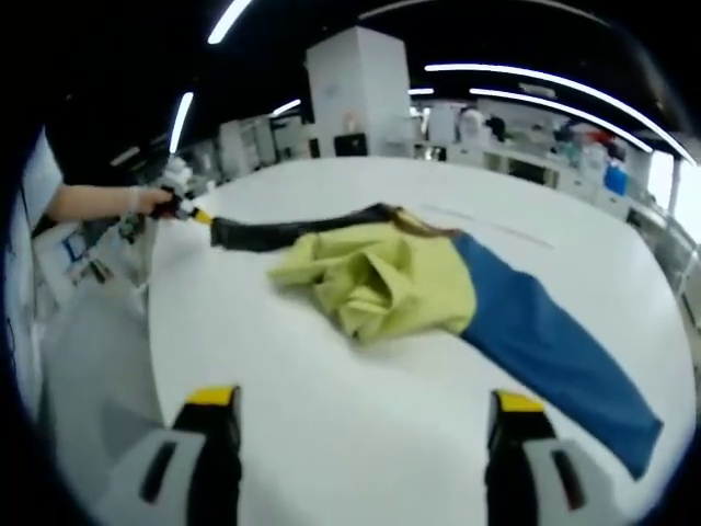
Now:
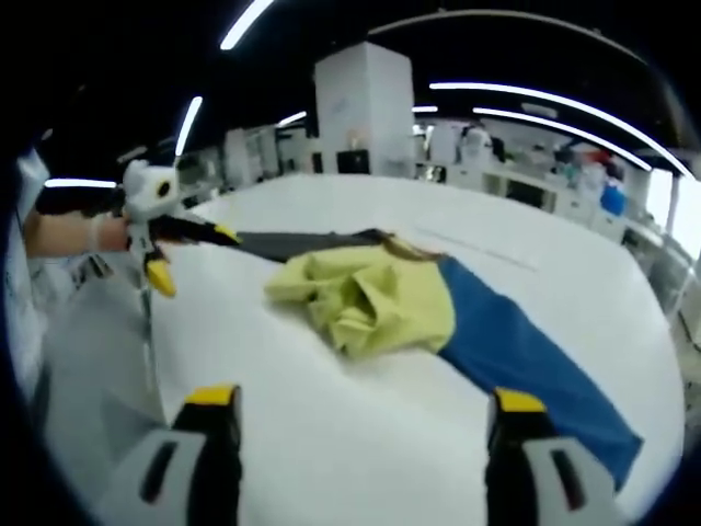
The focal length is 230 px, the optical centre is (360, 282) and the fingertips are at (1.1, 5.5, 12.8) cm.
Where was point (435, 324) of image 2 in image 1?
[454, 304]
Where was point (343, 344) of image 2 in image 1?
[355, 329]
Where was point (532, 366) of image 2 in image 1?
[557, 346]
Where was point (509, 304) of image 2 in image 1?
[529, 280]
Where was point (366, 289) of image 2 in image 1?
[379, 267]
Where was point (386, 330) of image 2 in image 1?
[402, 311]
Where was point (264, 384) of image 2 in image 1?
[270, 374]
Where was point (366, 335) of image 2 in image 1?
[380, 318]
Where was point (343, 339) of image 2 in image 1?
[355, 323]
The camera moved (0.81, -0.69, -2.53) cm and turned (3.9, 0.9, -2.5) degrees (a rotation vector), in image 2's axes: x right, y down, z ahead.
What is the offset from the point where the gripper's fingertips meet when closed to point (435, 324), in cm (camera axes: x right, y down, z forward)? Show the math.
Match in image 1: (454, 304)
Lens distortion: too large to triangulate
Depth ≈ 25.0 cm
Right of the camera ≈ 8.5 cm
Down from the camera ≈ 4.8 cm
From the fingertips = (right, down, depth) − fingertips = (8.5, 4.8, 25.0) − (1.1, 5.5, 12.8) = (7.4, -0.7, 12.2) cm
Between the fingers? no
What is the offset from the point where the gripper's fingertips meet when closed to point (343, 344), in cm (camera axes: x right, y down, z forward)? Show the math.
Match in image 1: (355, 329)
Lens distortion: small
Without the rotation = (355, 329) rotated by (-3.9, -0.9, 2.5) degrees = (349, 345)
Disparity in x = 349 − 343 = 6 px, too small to triangulate
Depth ≈ 23.0 cm
Right of the camera ≈ -1.8 cm
Down from the camera ≈ 6.4 cm
From the fingertips = (right, down, depth) − fingertips = (-1.8, 6.4, 23.0) − (1.1, 5.5, 12.8) = (-2.9, 0.9, 10.2) cm
Between the fingers? no
